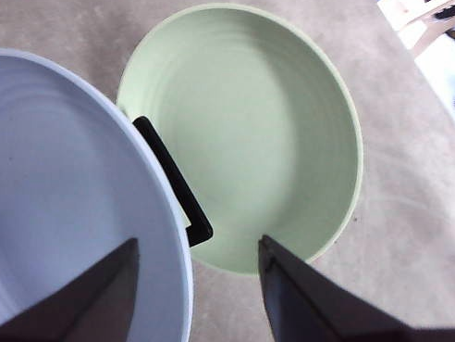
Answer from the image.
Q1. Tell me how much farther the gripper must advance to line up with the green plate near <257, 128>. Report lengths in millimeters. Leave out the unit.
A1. 196

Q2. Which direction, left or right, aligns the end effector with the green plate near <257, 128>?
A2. right

